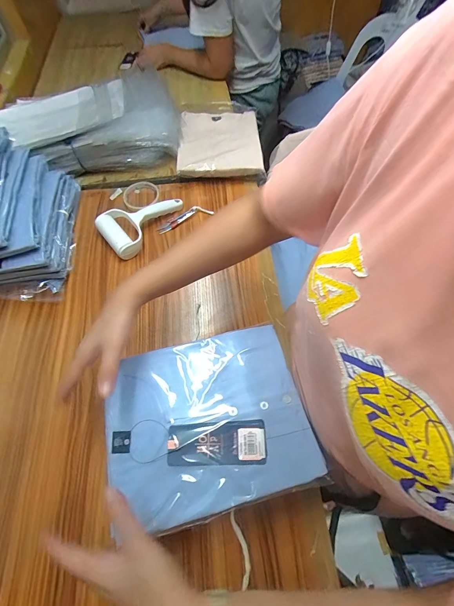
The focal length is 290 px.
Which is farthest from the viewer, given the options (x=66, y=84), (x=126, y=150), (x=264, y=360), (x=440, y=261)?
(x=66, y=84)

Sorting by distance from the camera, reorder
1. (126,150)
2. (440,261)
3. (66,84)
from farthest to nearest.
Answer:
(66,84)
(126,150)
(440,261)

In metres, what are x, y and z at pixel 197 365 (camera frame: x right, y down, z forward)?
(-0.041, 0.087, 0.406)

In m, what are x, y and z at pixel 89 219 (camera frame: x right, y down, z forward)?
(-0.321, -0.193, 0.679)

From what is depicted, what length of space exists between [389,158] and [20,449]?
1.990 feet

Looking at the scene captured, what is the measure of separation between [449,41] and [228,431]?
1.271ft

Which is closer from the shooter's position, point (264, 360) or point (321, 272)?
point (321, 272)

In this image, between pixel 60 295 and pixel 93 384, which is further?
pixel 60 295

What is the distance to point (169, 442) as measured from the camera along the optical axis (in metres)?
0.359

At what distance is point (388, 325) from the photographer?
0.202m

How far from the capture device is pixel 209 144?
0.744 meters

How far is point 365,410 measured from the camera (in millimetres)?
214

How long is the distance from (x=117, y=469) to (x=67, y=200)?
0.558m

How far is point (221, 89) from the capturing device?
0.996 meters

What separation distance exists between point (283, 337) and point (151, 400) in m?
0.269

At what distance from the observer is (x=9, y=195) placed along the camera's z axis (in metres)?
0.529

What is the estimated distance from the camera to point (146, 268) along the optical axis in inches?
13.95

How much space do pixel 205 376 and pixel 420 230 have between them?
0.301 metres

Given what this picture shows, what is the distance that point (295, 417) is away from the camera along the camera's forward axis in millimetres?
379

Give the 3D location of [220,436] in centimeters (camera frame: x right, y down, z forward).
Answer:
(-0.9, 16.6, 36.3)

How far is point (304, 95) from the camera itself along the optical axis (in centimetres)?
177.0

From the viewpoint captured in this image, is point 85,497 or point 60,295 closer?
point 85,497

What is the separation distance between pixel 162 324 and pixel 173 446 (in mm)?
239
